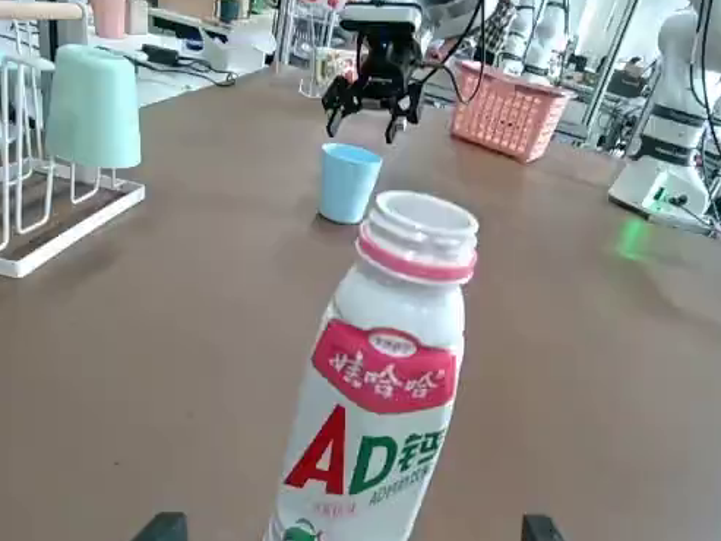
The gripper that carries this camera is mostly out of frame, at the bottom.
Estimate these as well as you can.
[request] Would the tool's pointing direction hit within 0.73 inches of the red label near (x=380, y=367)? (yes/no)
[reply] No
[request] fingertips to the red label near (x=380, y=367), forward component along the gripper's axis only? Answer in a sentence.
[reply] The gripper's remaining advance to be level with the red label near (x=380, y=367) is 3.9 centimeters.
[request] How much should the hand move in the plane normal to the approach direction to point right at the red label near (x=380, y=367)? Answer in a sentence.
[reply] To line the gripper up with the red label near (x=380, y=367) in its own frame, it should move 0.5 centimeters right and 3.6 centimeters up.
